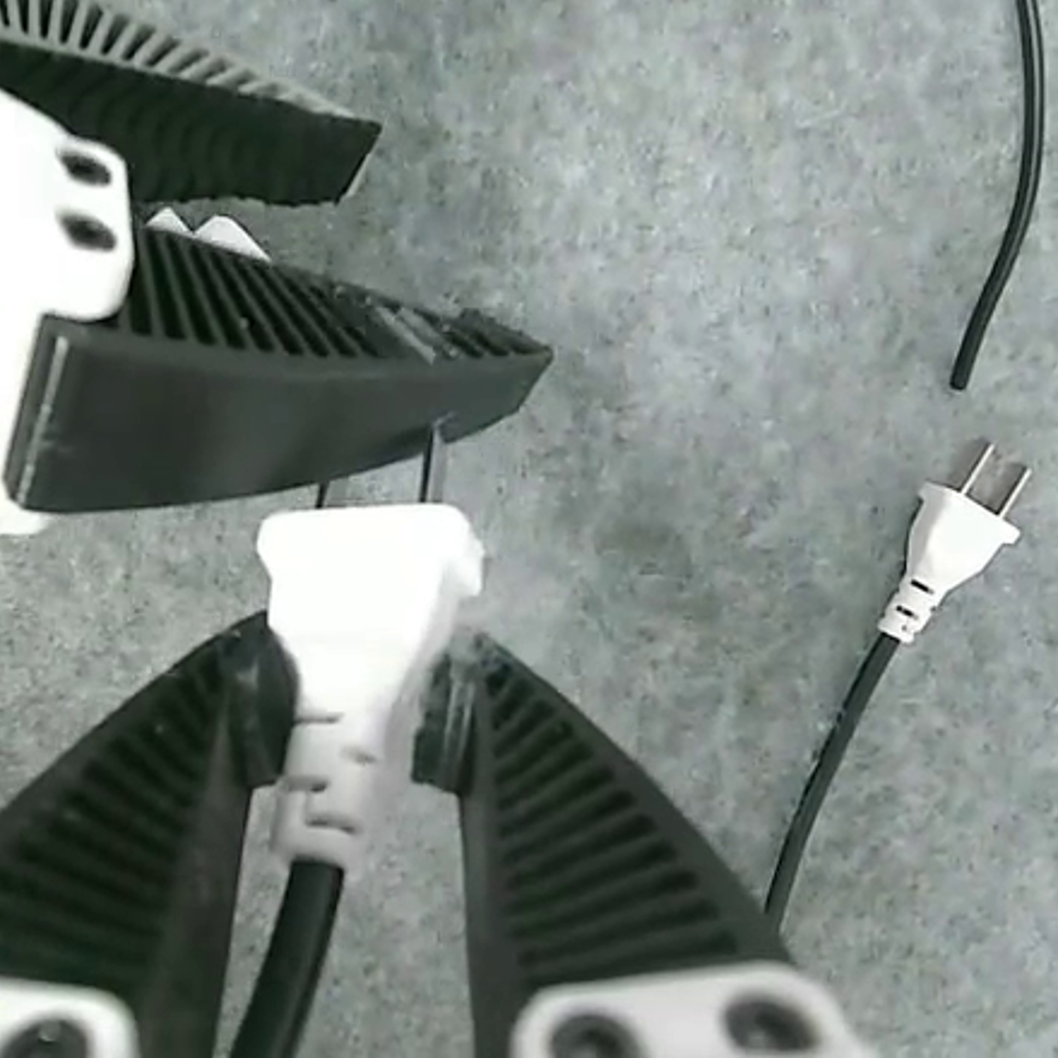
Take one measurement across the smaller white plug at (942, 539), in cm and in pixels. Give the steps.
Physical span ≈ 2.1 cm
Edge pixels: (919, 515), (976, 573)
Span in the image = sqrt((976 - 919)^2 + (573 - 515)^2) = 81 px
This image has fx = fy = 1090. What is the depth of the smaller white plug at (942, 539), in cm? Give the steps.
Depth = focal length * physical span / span in the image = 1090 * 2.1 / 81 = 28.3 cm
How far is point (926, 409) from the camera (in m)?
0.288
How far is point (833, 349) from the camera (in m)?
0.279
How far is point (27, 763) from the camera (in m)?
0.251
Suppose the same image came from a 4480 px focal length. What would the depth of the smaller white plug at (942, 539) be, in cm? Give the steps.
Depth = focal length * physical span / span in the image = 4480 * 2.1 / 81 = 116.1 cm
